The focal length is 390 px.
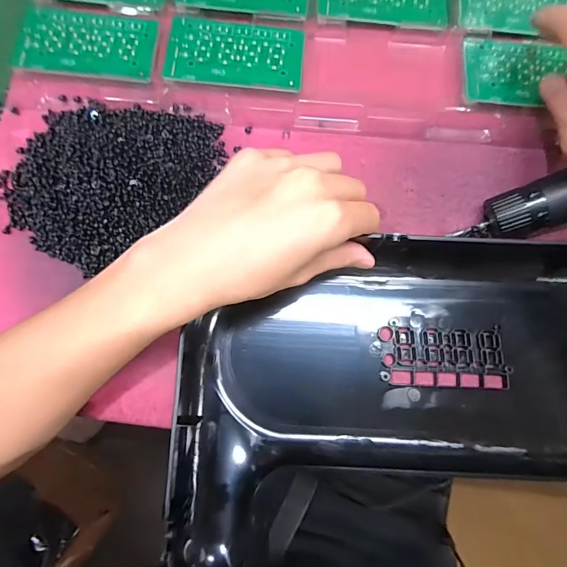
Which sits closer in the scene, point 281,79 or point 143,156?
point 143,156

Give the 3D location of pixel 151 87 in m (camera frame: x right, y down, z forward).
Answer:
(-0.100, -0.149, 0.291)

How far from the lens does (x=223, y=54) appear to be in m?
0.30

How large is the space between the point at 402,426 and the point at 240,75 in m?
0.28

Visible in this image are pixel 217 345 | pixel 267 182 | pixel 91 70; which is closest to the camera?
pixel 267 182

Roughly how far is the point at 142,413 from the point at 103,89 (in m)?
0.24

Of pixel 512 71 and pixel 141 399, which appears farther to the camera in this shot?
pixel 512 71

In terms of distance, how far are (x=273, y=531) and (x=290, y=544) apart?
0.02 m

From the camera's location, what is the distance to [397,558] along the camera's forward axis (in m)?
0.38

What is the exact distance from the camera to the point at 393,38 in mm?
320

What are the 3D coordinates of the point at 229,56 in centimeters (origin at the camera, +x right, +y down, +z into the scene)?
(-4.3, -17.7, 30.0)

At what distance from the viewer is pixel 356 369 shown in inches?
10.53

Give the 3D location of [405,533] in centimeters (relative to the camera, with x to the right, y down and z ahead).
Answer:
(12.2, 25.1, 39.4)

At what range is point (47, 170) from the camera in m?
0.27

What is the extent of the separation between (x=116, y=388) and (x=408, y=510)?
1.065ft

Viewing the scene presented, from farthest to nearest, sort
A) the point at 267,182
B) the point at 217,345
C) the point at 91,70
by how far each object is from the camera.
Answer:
the point at 91,70
the point at 217,345
the point at 267,182

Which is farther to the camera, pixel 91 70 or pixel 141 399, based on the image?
pixel 91 70

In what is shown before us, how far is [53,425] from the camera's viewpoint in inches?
8.85

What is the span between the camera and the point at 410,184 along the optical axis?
0.964 feet

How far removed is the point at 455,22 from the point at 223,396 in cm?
34.4

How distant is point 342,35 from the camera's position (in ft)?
1.03

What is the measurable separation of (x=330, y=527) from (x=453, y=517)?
9.20 inches

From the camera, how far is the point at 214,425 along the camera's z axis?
0.25 meters
